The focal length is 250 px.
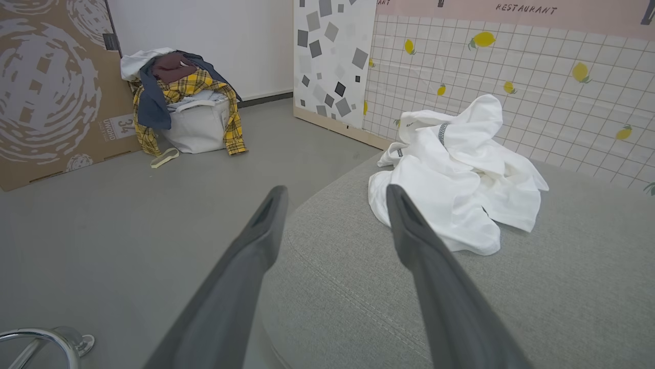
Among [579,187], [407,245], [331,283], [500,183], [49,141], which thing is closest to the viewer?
[407,245]

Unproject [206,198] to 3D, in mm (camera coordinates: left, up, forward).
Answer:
(460, -91, 962)

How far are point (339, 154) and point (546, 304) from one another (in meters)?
1.099

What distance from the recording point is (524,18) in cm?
79.0

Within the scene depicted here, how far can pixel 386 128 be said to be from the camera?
1.281 m

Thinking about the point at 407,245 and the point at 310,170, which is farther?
the point at 310,170

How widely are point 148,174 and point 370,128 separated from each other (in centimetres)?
107.9

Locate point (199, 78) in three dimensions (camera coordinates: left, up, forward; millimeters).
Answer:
(550, 421, 1085)

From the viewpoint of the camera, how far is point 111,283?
643mm

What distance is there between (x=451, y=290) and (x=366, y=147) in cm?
132.9

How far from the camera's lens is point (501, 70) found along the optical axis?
883 mm

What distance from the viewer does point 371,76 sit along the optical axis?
1.224 m

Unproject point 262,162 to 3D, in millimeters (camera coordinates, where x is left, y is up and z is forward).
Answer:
(305, 63, 1215)

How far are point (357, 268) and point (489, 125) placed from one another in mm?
283

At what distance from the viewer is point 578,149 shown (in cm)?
82.0

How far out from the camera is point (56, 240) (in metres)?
0.760

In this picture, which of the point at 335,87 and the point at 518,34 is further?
the point at 335,87

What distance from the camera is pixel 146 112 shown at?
102.5cm

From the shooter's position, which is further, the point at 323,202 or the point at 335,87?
the point at 335,87

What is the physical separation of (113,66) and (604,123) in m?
1.816

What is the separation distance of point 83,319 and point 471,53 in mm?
1427

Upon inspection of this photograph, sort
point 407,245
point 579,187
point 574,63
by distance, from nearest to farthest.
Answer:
1. point 407,245
2. point 579,187
3. point 574,63

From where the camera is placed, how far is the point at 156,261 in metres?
0.713
